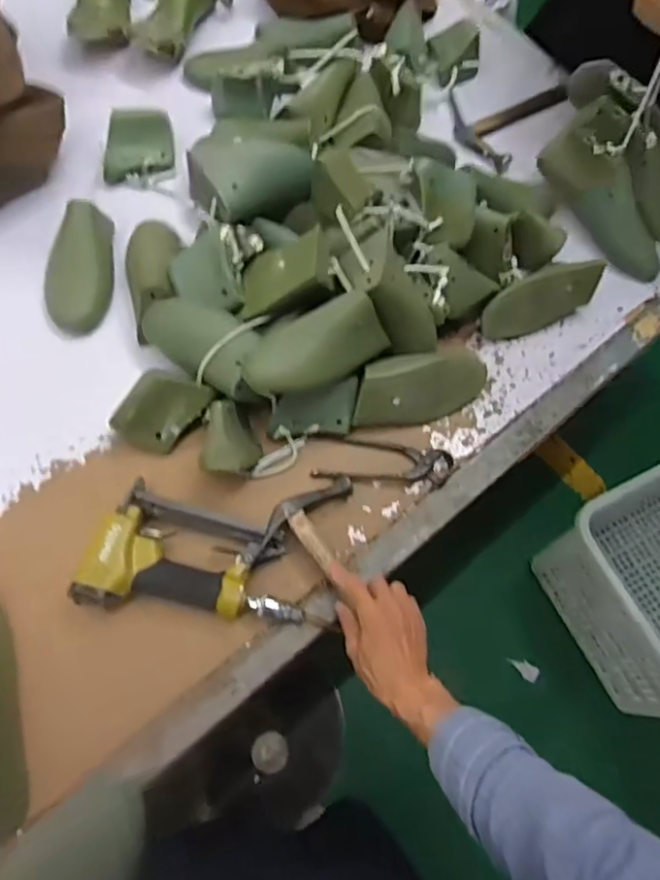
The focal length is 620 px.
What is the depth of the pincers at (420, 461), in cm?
74.9
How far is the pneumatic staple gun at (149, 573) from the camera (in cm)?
66.5
